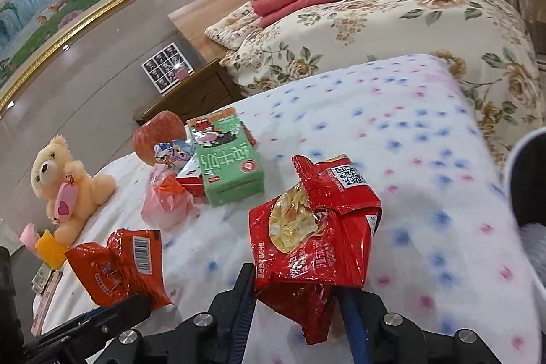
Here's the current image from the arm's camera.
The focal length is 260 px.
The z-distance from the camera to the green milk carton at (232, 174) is 19.6 centimeters.
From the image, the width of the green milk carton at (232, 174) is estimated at 4.6 centimeters.
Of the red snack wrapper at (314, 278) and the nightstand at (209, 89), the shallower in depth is the red snack wrapper.
